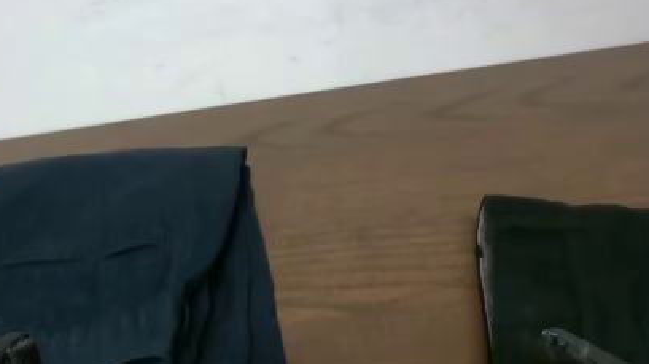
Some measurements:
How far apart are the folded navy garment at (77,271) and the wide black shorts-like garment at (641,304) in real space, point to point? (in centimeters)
31.7 cm.

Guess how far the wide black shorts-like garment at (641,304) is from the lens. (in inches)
11.4 in.

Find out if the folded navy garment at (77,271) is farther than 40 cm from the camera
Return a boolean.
False

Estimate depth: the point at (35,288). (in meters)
0.286 m.

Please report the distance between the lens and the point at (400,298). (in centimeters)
32.5 cm.

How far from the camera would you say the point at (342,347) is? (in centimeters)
29.7 cm.

